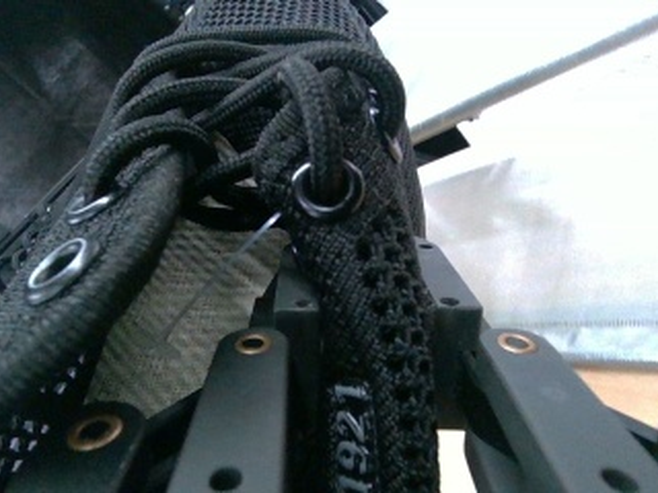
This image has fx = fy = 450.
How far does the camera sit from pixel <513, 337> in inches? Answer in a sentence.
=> The depth of pixel <513, 337> is 3.0 in.
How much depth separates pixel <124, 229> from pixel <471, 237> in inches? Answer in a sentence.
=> Pixel <471, 237> is more remote from the camera than pixel <124, 229> by 14.7 in.
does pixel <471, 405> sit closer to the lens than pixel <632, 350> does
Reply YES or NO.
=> YES
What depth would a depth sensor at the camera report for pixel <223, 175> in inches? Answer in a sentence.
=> Pixel <223, 175> appears at a camera distance of 3.6 in.
